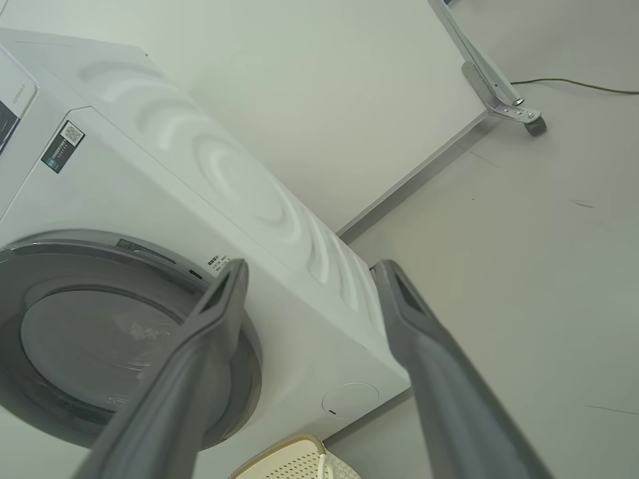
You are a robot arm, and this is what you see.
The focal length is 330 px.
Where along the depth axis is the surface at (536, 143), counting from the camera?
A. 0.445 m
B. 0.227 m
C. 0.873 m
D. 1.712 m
C
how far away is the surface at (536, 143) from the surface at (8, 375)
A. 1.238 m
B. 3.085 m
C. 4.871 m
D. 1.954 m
A
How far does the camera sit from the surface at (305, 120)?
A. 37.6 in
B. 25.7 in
A
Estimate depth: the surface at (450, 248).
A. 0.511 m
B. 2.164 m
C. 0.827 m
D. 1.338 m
C
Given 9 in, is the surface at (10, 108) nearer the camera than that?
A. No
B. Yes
A
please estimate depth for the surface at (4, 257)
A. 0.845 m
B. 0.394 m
B
